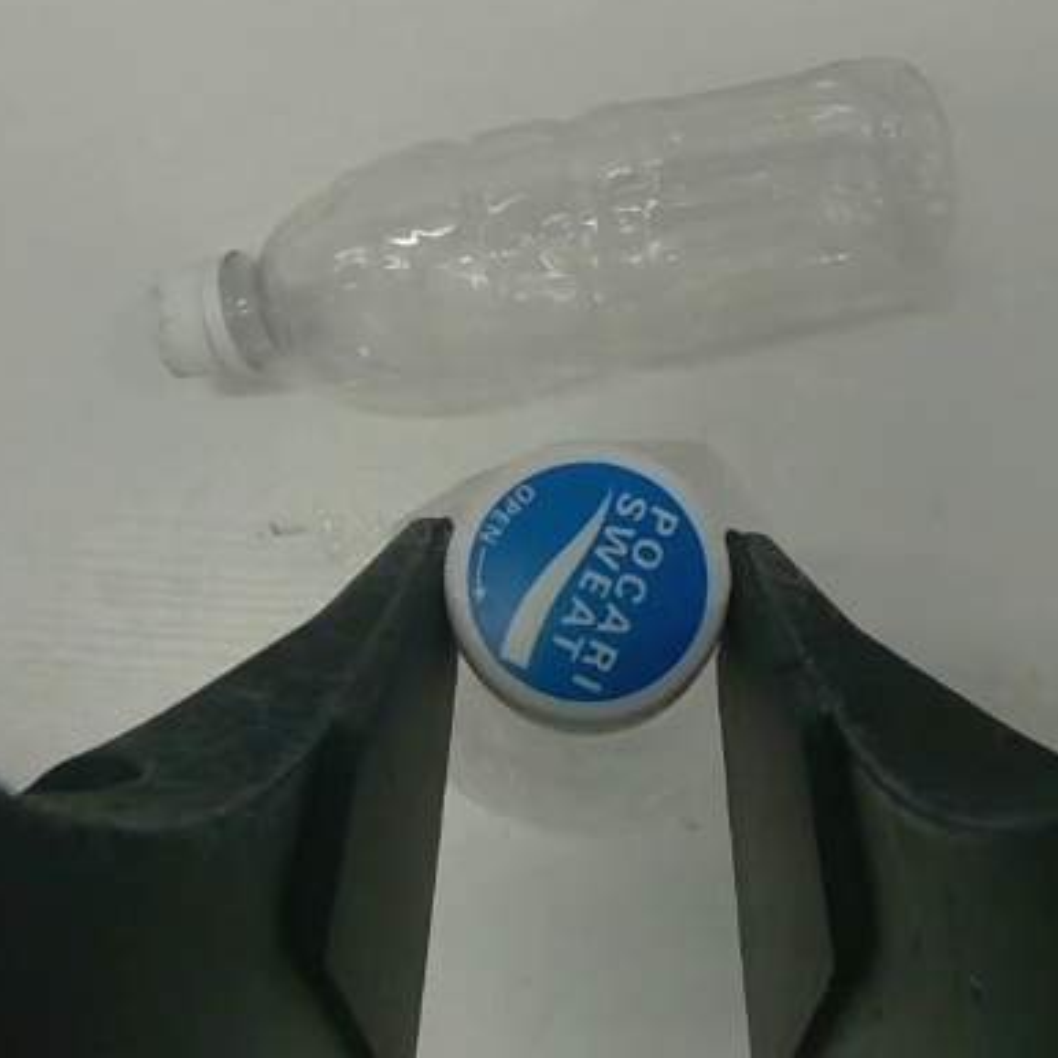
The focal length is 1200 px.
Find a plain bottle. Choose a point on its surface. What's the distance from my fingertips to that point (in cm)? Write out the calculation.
Where the fingertips would meet: at (586, 544), depth ~ 14.9 cm
Plain bottle: at (527, 256), depth ~ 32.7 cm
Ahead = object depth - fingertip depth = 32.7 - 14.9 = 17.8 cm
Right of the fingertips ~ -2.0 cm
Down from the fingertips ~ -5.7 cm
Distance = sqrt(ahead**2 + right**2 + down**2) = sqrt(17.8**2 + (-2.0)**2 + (-5.7)**2) = 18.8 cm
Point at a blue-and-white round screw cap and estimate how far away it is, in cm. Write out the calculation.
Location: (582, 571)
Edge pixels: (445, 587), (727, 587)
Span in pixels = 727 - 445 = 282 px
Physical span ~ 2.9 cm
Distance from the camera = focal length * physical span / span in pixels = 1200 * 2.9 / 282 = 12.3 cm
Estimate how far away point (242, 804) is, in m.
0.06
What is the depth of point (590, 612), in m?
0.12
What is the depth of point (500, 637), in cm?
12.0
